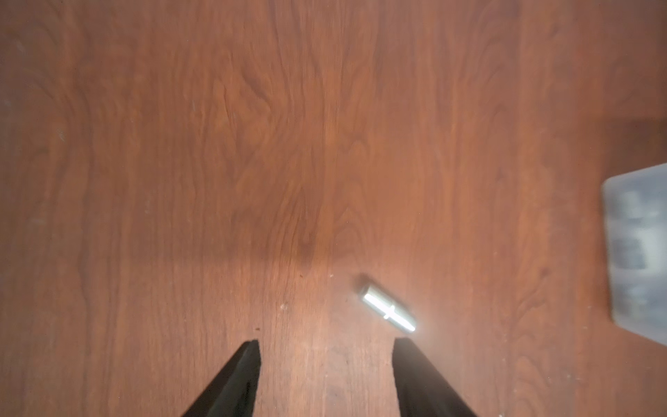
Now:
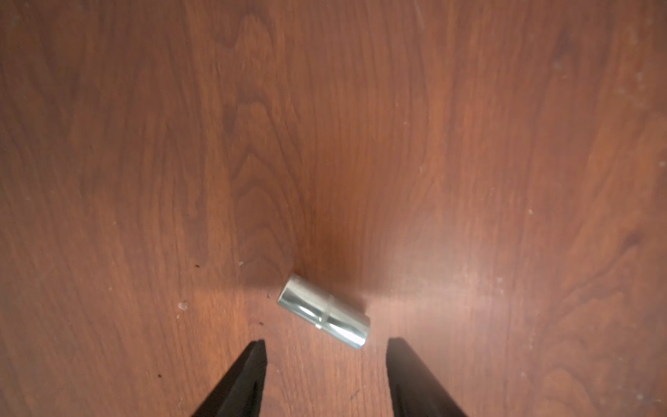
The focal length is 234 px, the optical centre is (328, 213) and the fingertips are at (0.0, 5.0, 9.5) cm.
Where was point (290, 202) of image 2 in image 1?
[368, 238]
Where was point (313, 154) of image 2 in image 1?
[384, 212]
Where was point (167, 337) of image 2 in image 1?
[265, 333]
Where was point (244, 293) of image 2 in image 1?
[330, 298]
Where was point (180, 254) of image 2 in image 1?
[291, 267]
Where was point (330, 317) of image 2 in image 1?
[394, 312]
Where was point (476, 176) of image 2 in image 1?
[467, 232]
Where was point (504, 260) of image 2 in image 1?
[485, 281]
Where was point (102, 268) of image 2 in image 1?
[229, 275]
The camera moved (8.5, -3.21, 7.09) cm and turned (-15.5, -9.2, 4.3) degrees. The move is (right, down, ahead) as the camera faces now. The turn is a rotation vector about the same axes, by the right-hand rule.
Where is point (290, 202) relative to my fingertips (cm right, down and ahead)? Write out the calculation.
In image 1: (368, 238)
Lens distortion: small
With the camera's turn undone = (368, 238) rotated by (15.5, 9.2, -4.3) degrees = (408, 169)
Shift in x = 408 - 290 = 118 px
Pixels from centre = 408 - 328 = 80 px
Depth = (focal length · move right - pixels from centre · move ahead) / shift = (234 · 8.5 - 80 · 7.09) / 118 = (1989 - 567.2) / 118 = 1421.8 / 118 = 12.0 cm
Right of the camera = (x - centre x) · depth / focal length = (290 - 328) · 12.0 / 234 = -1.9 cm
Down from the camera = (y - centre y) · depth / focal length = (202 - 213) · 12.0 / 234 = -0.6 cm
Offset = (right, down, depth) - fingertips = (-1.9, -0.6, 12.0) - (0.0, 5.0, 9.5) = (-1.9, -5.6, 2.5) cm
Between the fingers? no
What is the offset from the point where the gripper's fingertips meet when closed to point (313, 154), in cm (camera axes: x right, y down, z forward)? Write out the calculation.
In image 1: (384, 212)
Lens distortion: small
With the camera's turn undone = (384, 212) rotated by (15.5, 9.2, -4.3) degrees = (426, 139)
Shift in x = 426 - 313 = 113 px
Pixels from centre = 426 - 328 = 98 px
Depth = (focal length · move right - pixels from centre · move ahead) / shift = (234 · 8.5 - 98 · 7.09) / 113 = (1989 - 694.82) / 113 = 1294.18 / 113 = 11.5 cm
Right of the camera ≈ -0.8 cm
Down from the camera ≈ -2.7 cm
Offset = (right, down, depth) - fingertips = (-0.8, -2.7, 11.5) - (0.0, 5.0, 9.5) = (-0.8, -7.7, 2.0) cm
Between the fingers? no
